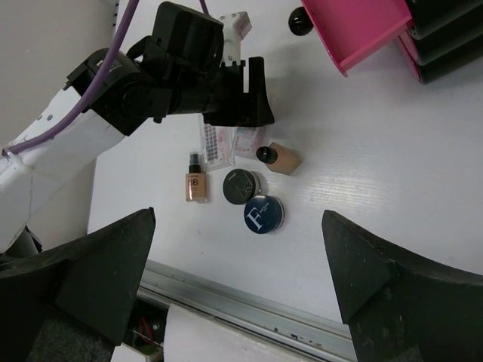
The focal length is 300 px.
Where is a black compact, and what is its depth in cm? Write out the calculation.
Pixel: (242, 182)
Edge pixels: (223, 187), (260, 187)
Apparent span = 260 - 223 = 37 px
True span: about 6.7 cm
Distance from the camera = focal length * true span / apparent span = 300 * 6.7 / 37 = 54.3 cm
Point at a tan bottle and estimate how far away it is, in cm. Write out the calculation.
Pixel: (282, 160)
Edge pixels: (273, 171), (283, 147)
Apparent span = sqrt((283 - 273)^2 + (171 - 147)^2) = 26 px
True span: about 3.9 cm
Distance from the camera = focal length * true span / apparent span = 300 * 3.9 / 26 = 45.0 cm
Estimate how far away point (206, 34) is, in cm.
31.5
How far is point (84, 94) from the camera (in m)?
0.26
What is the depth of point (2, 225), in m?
0.29
